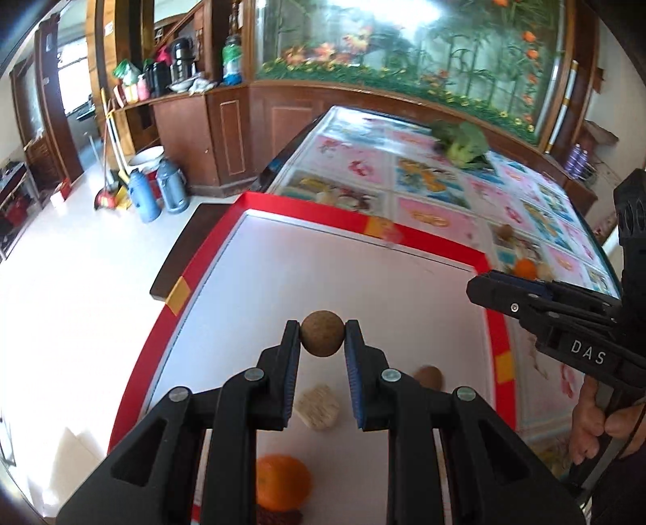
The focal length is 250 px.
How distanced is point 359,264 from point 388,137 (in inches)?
14.99

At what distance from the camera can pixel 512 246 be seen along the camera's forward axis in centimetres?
27.2

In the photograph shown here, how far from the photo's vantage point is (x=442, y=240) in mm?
219

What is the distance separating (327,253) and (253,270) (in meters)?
0.067

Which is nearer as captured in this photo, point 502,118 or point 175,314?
point 175,314

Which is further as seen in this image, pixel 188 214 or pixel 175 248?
pixel 188 214

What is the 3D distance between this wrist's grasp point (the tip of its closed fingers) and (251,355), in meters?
0.057

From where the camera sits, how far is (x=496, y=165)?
0.456 m

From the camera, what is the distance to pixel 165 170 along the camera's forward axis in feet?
3.801

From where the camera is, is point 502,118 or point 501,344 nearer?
point 501,344

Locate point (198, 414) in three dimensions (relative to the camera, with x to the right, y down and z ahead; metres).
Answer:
(-0.038, 0.047, 0.061)

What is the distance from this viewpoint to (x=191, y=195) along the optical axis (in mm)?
1452

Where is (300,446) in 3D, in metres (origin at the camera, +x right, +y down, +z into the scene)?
(-0.012, 0.107, 0.120)

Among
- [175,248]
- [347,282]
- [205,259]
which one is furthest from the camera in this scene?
[175,248]

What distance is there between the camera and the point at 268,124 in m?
1.202

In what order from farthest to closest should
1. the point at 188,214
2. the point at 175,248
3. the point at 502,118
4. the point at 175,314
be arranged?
the point at 188,214 > the point at 502,118 > the point at 175,248 > the point at 175,314

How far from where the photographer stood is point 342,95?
1.016m

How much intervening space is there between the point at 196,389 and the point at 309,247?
5.90 inches

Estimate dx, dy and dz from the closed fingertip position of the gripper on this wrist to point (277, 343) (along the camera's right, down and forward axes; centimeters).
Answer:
(-2.9, 1.8, 3.2)

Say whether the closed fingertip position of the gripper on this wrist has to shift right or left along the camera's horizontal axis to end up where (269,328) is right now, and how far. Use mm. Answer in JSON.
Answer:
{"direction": "left", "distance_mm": 36}

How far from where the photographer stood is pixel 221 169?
4.347 feet

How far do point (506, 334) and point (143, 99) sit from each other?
178.7 cm

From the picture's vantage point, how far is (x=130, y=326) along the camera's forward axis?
87.1 cm

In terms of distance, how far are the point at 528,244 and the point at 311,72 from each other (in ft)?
4.061

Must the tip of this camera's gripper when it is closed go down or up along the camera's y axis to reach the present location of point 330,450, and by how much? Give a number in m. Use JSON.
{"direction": "down", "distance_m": 0.076}

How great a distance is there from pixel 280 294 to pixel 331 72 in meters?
1.272

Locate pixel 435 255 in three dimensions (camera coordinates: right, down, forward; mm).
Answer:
(116, -11, 232)
